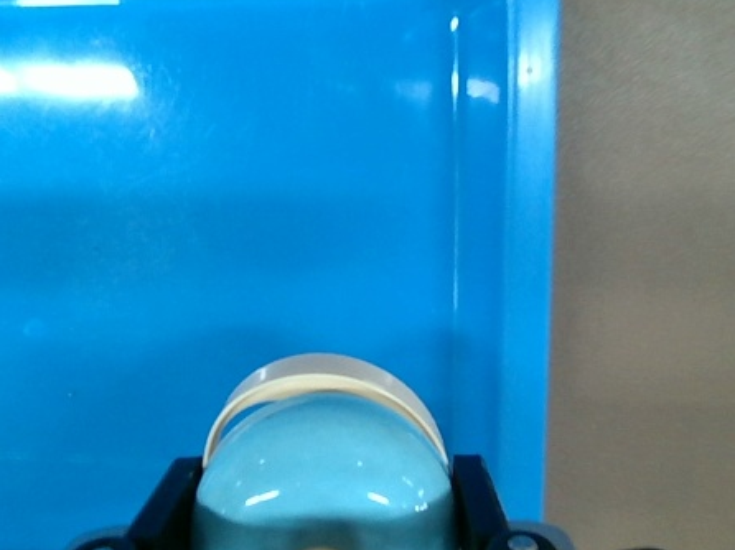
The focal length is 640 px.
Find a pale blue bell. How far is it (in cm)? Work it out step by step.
Location: (327, 512)
Endpoints: (196, 498), (454, 498)
Size in pixels = 454 - 196 = 258 px
True size ≈ 5.2 cm
Distance = focal length · true size / size in pixels = 640 · 5.2 / 258 = 12.9 cm
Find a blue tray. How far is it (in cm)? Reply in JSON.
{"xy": [333, 102], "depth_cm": 20.0}
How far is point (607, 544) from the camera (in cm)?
22.4
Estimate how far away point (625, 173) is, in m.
0.204
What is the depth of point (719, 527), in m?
0.222
